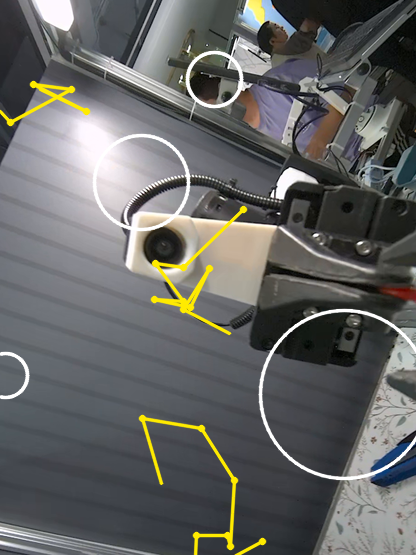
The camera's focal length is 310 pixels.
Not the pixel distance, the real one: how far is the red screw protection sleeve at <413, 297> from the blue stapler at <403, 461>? 0.600 metres.
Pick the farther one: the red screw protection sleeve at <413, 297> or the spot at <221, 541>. The spot at <221, 541>.
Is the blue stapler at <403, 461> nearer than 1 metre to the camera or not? Yep.
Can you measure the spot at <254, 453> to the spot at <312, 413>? 0.173 metres.
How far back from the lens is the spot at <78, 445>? 0.666 metres.
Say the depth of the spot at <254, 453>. 0.716 metres.
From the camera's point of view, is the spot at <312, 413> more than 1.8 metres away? Nope.
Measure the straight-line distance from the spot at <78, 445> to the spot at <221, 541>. 0.408 metres.
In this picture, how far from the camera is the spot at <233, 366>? 0.738 metres.
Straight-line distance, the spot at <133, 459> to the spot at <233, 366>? 0.310 metres.
